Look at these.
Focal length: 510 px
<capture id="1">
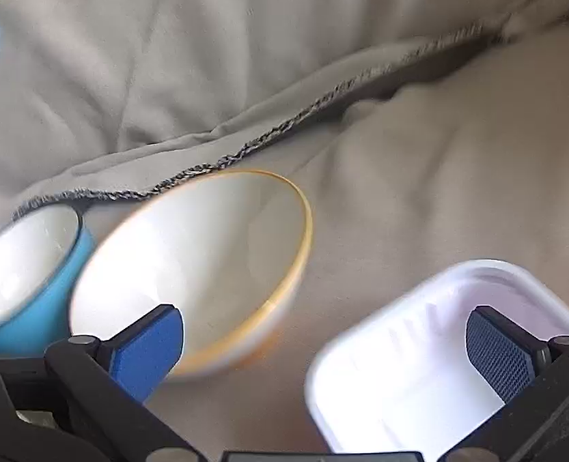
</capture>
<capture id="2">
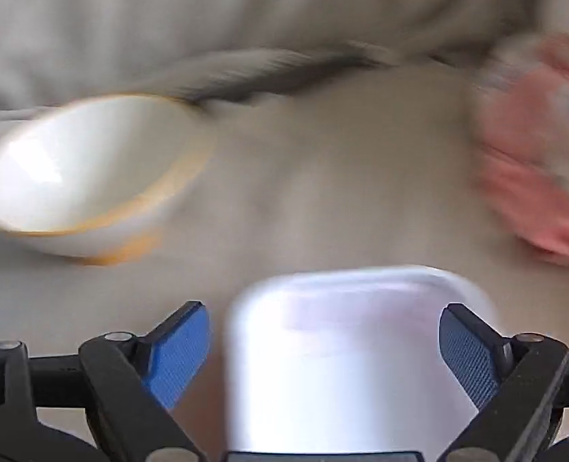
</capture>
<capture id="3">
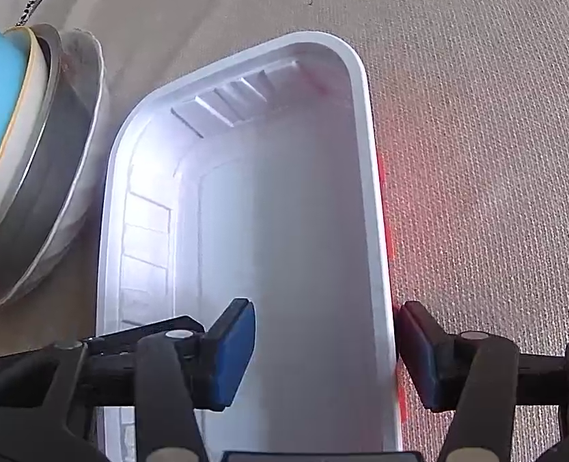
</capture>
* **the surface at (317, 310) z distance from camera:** 0.16 m
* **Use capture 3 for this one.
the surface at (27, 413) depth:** 0.07 m
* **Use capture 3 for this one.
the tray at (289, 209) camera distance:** 0.18 m
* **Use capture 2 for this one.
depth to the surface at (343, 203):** 0.32 m
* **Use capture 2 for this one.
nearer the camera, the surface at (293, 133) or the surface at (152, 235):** the surface at (152, 235)
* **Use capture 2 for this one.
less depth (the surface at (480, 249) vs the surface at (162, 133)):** the surface at (480, 249)
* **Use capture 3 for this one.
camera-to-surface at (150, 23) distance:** 0.30 m
